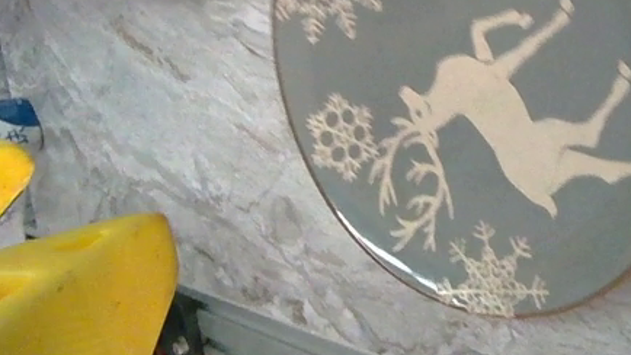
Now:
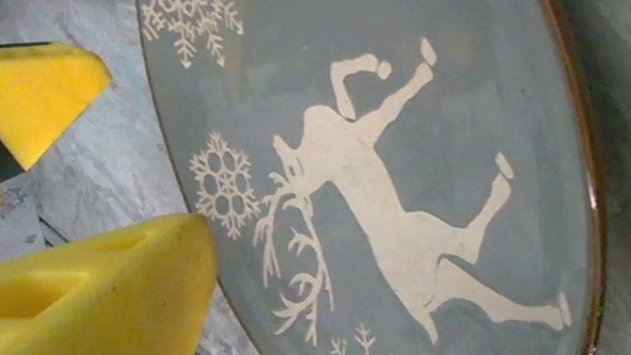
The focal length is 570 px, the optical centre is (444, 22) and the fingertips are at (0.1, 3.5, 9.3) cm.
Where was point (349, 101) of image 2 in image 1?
[488, 47]
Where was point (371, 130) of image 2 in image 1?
[507, 66]
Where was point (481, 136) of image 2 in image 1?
[607, 53]
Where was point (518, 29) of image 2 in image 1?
out of view
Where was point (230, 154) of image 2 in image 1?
[350, 110]
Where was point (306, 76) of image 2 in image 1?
[443, 34]
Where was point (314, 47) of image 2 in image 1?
[455, 11]
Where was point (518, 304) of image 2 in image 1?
out of view
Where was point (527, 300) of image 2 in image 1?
out of view
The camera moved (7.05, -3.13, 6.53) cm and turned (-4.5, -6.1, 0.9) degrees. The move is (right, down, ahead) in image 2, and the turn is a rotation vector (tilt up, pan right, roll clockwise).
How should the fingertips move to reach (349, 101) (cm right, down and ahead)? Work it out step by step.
Match in image 1: (488, 47)
Lens distortion: small
With the camera's turn undone = (488, 47) rotated by (4.5, 6.1, -0.9) degrees = (550, 1)
Disparity in x = 550 - 349 = 201 px
Pixels from centre = 550 - 444 = 106 px
Depth = (focal length * move right - pixels from centre * move ahead) / disparity = (570 * 7.05 - 106 * 6.53) / 201 = (4018.5 - 692.18) / 201 = 3326.32 / 201 = 16.5 cm
Right of the camera = (x - centre x) * depth / focal length = (349 - 444) * 16.5 / 570 = -2.8 cm
Down from the camera = (y - centre y) * depth / focal length = (101 - 22) * 16.5 / 570 = 2.3 cm
Offset = (right, down, depth) - fingertips = (-2.8, 2.3, 16.5) - (0.1, 3.5, 9.3) = (-2.9, -1.2, 7.2) cm
Between the fingers? no
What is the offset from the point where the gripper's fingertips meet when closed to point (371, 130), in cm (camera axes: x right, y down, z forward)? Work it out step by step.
Match in image 1: (507, 66)
Lens distortion: small
With the camera's turn undone = (507, 66) rotated by (4.5, 6.1, -0.9) degrees = (569, 20)
Disparity in x = 569 - 371 = 198 px
Pixels from centre = 569 - 444 = 125 px
Depth = (focal length * move right - pixels from centre * move ahead) / disparity = (570 * 7.05 - 125 * 6.53) / 198 = (4018.5 - 816.25) / 198 = 3202.25 / 198 = 16.2 cm
Right of the camera = (x - centre x) * depth / focal length = (371 - 444) * 16.2 / 570 = -2.1 cm
Down from the camera = (y - centre y) * depth / focal length = (130 - 22) * 16.2 / 570 = 3.1 cm
Offset = (right, down, depth) - fingertips = (-2.1, 3.1, 16.2) - (0.1, 3.5, 9.3) = (-2.2, -0.4, 6.9) cm
Between the fingers? no
